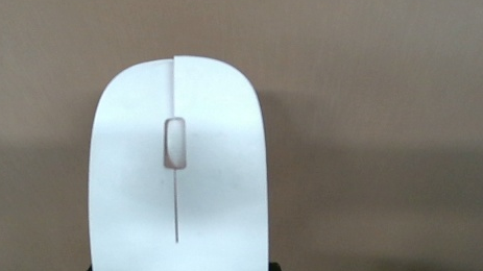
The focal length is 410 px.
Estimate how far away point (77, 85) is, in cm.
18.3
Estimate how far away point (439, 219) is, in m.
0.19
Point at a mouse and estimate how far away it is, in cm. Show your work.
Position in the image: (178, 176)
Edges: (89, 214), (267, 214)
Span in the image = 267 - 89 = 178 px
Real span ≈ 5.5 cm
Depth = focal length * real span / span in the image = 410 * 5.5 / 178 = 12.7 cm
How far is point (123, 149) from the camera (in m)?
0.13
